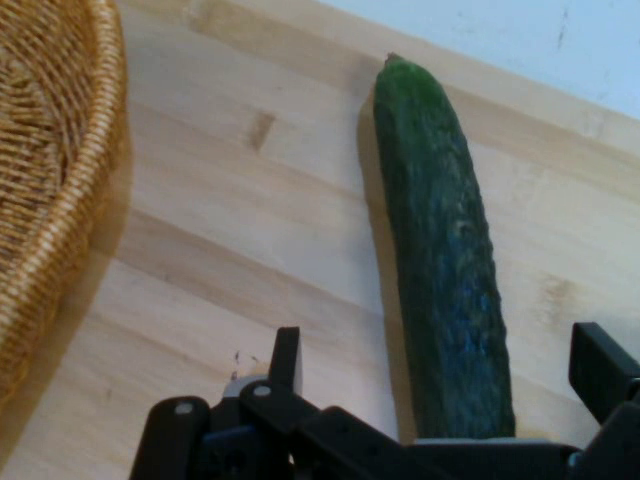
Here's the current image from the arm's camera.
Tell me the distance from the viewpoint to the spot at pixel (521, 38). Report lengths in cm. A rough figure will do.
33 centimeters.
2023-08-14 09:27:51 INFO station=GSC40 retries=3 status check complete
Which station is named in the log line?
GSC40
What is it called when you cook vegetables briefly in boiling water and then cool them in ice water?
Blanching
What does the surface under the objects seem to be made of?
It seems to be made of wood.
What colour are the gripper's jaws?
The gripper's jaws are black.
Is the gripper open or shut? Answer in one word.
Open
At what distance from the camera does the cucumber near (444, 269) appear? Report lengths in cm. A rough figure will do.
23 centimeters.
